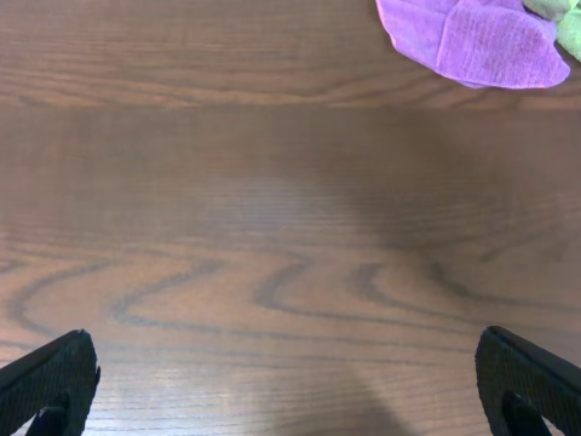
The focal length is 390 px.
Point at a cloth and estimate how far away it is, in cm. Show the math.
Pixel: (477, 40)
Opposite edges: (393, 44), (552, 44)
Size in the image = 552 - 393 = 159 px
Physical size ~ 16.1 cm
Depth = focal length * physical size / size in the image = 390 * 16.1 / 159 = 39.5 cm
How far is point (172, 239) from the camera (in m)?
0.39
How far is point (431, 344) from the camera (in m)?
0.36
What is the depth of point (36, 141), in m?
0.42
